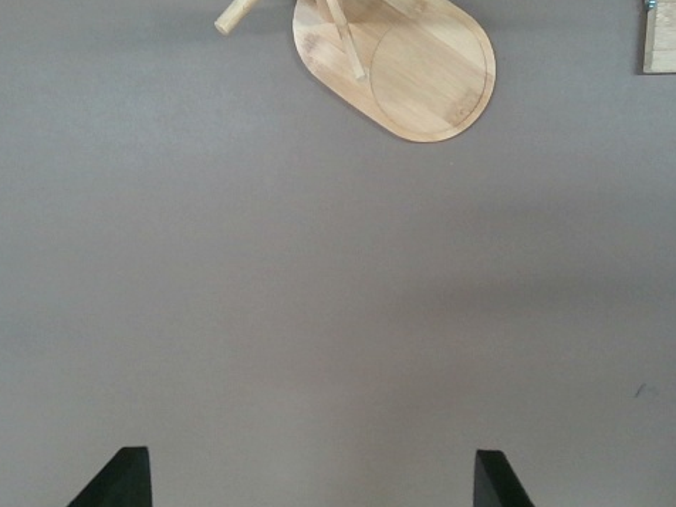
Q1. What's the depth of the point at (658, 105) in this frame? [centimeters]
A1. 58.2 cm.

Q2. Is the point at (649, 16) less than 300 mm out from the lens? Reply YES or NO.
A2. NO.

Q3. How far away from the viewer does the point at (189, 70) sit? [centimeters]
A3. 58.7 cm.

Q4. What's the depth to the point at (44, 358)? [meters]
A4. 0.650 m.

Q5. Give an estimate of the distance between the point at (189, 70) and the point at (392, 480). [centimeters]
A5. 53.2 cm.

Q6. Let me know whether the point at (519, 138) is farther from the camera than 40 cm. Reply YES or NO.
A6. YES.

